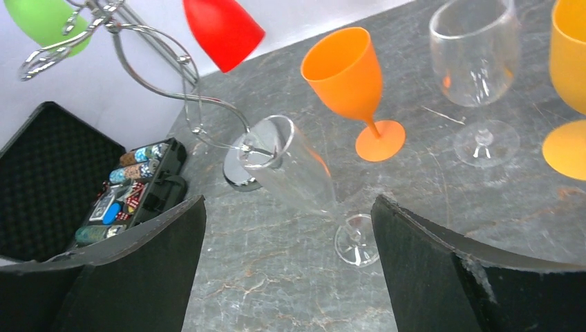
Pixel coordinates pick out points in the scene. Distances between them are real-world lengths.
Between point (248, 292) and point (90, 317), the distance is 0.384 metres.
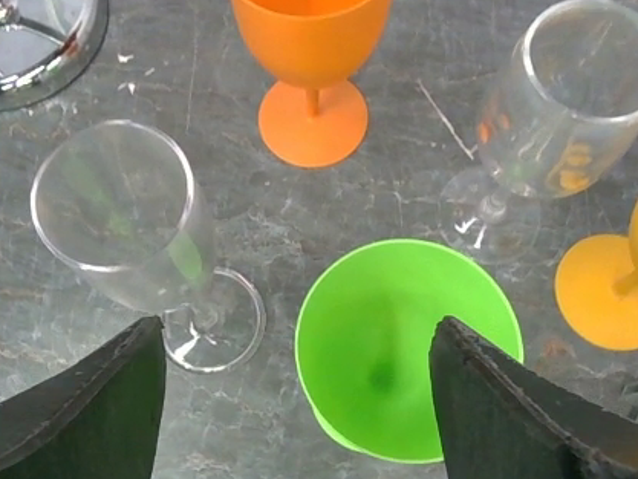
Between point (436, 190) and point (103, 94), the distance is 0.241 metres.
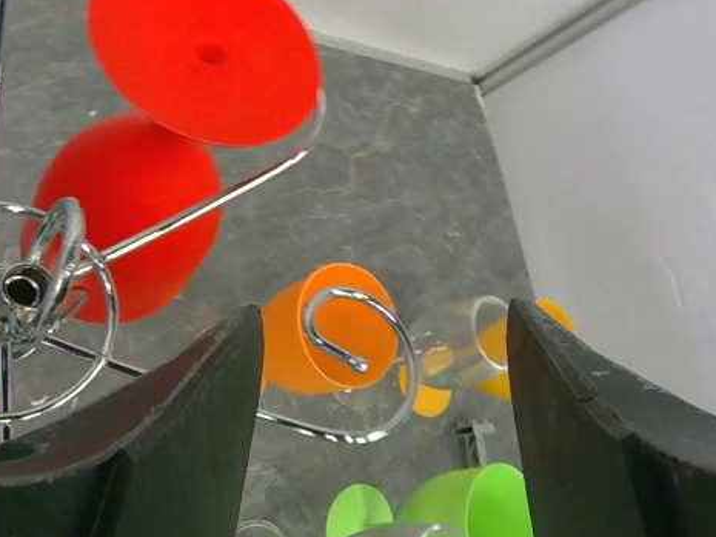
Between point (445, 262) and point (576, 411), the distance is 0.682 metres.
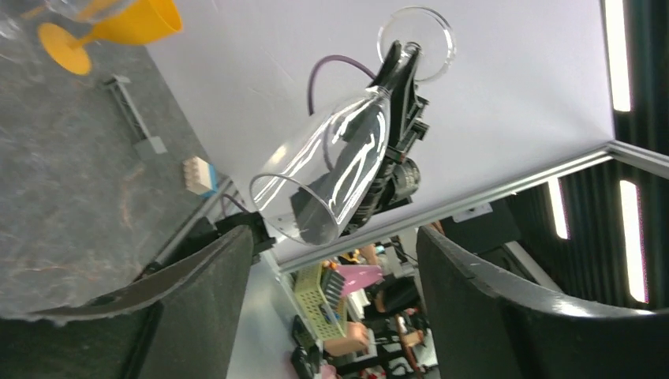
Between point (50, 178) and point (416, 156), the distance is 0.705 metres.
